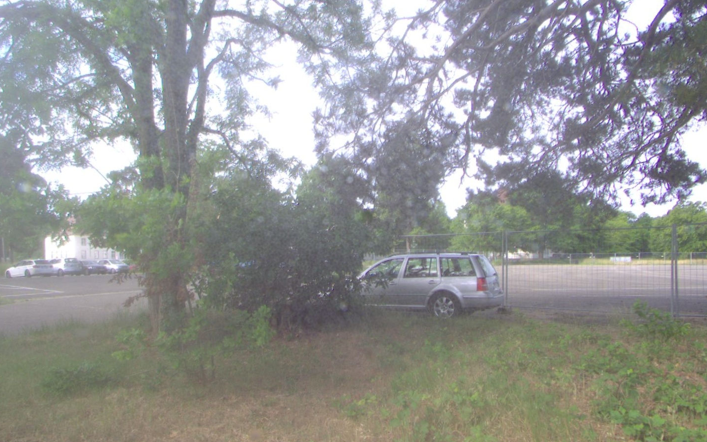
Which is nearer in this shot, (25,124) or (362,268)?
(25,124)

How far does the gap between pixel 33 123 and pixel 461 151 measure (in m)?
5.93

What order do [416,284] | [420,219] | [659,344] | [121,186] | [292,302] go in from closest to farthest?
[121,186] < [659,344] < [420,219] < [292,302] < [416,284]

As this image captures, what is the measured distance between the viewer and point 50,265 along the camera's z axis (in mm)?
37930

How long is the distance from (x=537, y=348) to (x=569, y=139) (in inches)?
255

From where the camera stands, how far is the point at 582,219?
11235 mm

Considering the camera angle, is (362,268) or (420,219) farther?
(420,219)

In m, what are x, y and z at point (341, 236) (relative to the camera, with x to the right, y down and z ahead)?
(-0.21, 0.25, 8.12)

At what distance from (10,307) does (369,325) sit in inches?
482

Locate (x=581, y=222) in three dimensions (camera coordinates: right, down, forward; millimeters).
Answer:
(5130, 67, 11278)

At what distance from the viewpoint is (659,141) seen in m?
9.84

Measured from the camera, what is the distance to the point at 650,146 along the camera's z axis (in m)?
10.0

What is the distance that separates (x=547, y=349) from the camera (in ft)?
20.3

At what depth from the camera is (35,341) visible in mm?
7053

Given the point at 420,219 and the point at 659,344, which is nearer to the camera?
the point at 659,344

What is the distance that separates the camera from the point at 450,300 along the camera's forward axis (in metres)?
10.3

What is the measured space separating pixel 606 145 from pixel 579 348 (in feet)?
21.0

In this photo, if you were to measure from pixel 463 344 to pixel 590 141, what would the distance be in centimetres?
663

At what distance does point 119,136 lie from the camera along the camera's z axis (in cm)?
527

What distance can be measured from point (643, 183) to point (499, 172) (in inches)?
117

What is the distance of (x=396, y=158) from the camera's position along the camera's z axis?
858cm

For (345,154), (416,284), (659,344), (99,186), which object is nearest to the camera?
(99,186)

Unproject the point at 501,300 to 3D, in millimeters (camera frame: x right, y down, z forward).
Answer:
(3161, 1644, 10526)
